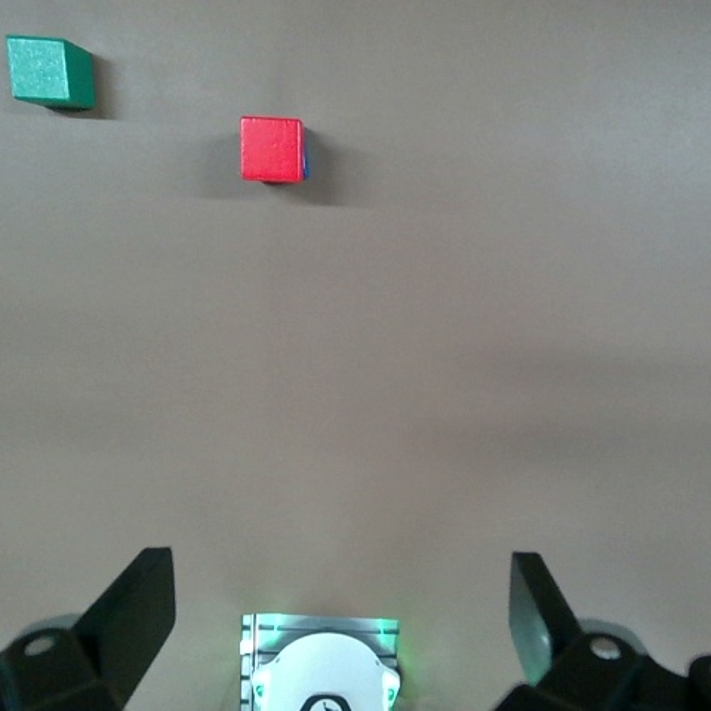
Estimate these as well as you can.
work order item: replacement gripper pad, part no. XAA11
Operator: In the left-right direction, how far is the red block at (271, 148) from the fingers? (Unit: m)
Robot: left 0.081 meters
Operator: In the end effector's frame, what's the up/down move from the current aim to the red block at (271, 148)? (Unit: m)
Robot: up 0.196 meters
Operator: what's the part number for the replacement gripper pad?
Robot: XAA11
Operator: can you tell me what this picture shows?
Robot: a green block and a red block sit on a plain grey-brown surface, with black gripper fingers and a white and silver device with greenish lights along the bottom edge.
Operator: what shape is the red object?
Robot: a cube
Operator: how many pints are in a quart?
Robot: 2 pints
